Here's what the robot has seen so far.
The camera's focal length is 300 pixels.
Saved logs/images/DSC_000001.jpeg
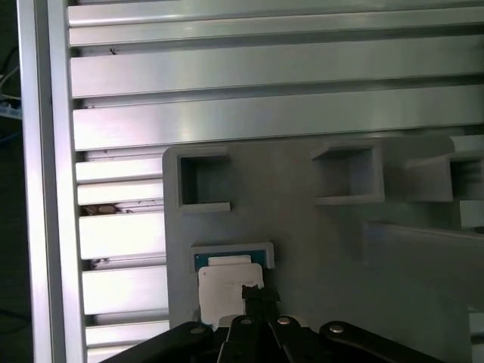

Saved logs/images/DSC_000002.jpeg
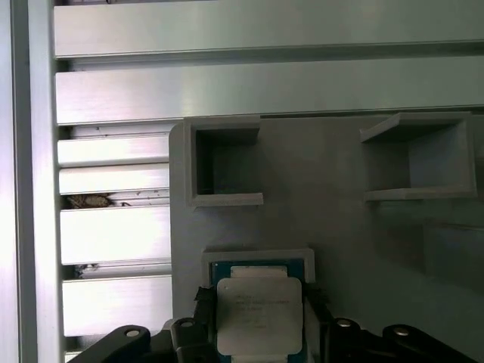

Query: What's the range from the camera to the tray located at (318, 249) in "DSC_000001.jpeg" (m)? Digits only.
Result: 0.216
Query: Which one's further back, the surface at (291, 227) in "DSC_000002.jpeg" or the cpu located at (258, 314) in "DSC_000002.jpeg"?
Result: surface at (291, 227) in "DSC_000002.jpeg"
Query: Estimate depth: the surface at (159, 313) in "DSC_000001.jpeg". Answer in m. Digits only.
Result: 0.217
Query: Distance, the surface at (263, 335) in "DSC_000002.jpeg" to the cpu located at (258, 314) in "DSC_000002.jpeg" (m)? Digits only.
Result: 0.010
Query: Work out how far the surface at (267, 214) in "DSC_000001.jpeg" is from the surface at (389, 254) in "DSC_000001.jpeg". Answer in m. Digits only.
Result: 0.083
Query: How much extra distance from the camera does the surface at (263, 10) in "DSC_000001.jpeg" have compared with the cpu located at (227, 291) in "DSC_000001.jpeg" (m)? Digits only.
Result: 0.032
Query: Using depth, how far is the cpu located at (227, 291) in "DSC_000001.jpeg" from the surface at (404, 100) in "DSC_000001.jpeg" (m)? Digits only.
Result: 0.194
